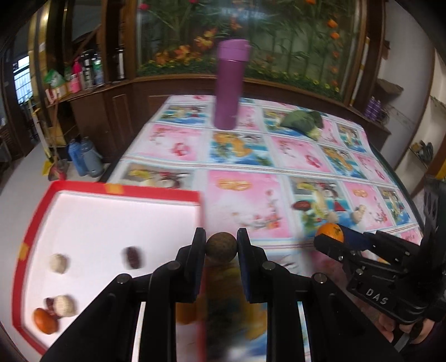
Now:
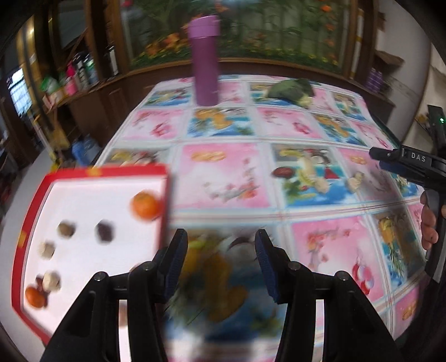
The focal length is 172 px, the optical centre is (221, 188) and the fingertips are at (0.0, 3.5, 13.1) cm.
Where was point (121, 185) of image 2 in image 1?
[146, 207]
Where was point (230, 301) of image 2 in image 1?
[263, 322]
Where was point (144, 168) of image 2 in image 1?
[175, 192]
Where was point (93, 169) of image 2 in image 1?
[113, 184]
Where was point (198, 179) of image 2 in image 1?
[226, 208]
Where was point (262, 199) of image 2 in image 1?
[285, 230]
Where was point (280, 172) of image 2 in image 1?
[300, 205]
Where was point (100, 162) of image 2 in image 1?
[117, 176]
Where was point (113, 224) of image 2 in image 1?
[142, 250]
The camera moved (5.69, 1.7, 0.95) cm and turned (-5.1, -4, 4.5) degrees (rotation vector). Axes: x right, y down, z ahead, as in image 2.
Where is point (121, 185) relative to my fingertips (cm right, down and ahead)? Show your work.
Match in image 1: (146, 207)
Lens distortion: too large to triangulate
Depth by eye ≈ 21.4 cm
Right of the camera ≈ -14.1 cm
Down from the camera ≈ -0.4 cm
From the fingertips = (right, down, depth) - fingertips = (-14.1, -0.4, 21.4) - (0.0, 3.5, 13.1) = (-14.1, -3.9, 8.3) cm
Between the fingers? no
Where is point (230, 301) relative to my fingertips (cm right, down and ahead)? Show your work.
Match in image 1: (263, 322)
Lens distortion: too large to triangulate
Depth by eye ≈ 13.6 cm
Right of the camera ≈ 0.9 cm
Down from the camera ≈ 10.7 cm
From the fingertips = (right, down, depth) - fingertips = (0.9, 10.7, 13.6) - (0.0, 3.5, 13.1) = (0.9, 7.2, 0.5) cm
Between the fingers? no
